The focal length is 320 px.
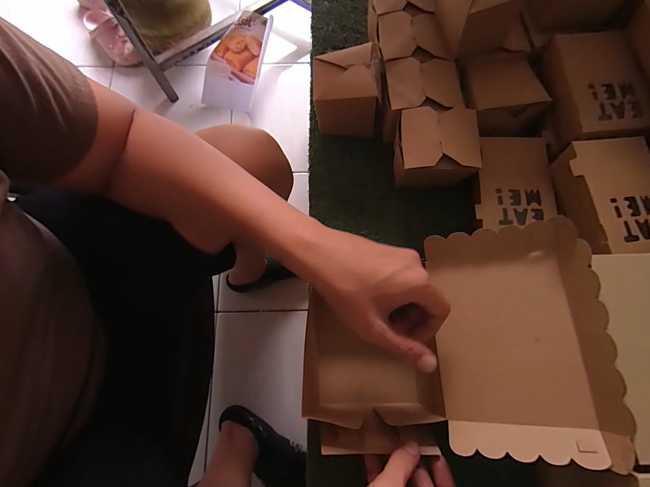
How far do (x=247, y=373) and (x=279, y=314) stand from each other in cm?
16.1

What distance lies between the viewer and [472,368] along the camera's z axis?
1.059ft

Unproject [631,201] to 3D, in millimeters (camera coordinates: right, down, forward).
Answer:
(335, -46, 351)

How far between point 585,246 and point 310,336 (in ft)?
0.978

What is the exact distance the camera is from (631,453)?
0.809ft

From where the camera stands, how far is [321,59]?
1.387 feet

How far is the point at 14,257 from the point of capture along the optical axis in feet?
0.747

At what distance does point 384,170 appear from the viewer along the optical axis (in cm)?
47.4

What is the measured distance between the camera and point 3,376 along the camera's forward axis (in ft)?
0.758

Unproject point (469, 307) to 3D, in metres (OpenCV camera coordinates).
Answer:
(0.150, 0.067, 0.334)

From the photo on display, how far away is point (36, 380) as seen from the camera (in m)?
0.282

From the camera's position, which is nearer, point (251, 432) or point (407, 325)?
point (407, 325)

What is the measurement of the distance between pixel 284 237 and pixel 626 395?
0.302 meters

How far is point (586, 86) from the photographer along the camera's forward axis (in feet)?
1.287

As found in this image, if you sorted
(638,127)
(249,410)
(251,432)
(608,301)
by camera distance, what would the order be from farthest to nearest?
1. (249,410)
2. (251,432)
3. (638,127)
4. (608,301)

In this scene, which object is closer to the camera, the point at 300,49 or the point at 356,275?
the point at 356,275

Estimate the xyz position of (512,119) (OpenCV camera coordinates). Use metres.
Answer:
(0.250, -0.166, 0.429)

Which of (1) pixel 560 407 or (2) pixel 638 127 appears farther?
(2) pixel 638 127

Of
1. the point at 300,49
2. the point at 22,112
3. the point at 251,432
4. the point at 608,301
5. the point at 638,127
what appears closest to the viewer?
the point at 22,112

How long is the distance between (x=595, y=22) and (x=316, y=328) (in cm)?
53.3

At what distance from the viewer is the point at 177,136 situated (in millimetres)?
336

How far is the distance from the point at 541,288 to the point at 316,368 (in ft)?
0.853
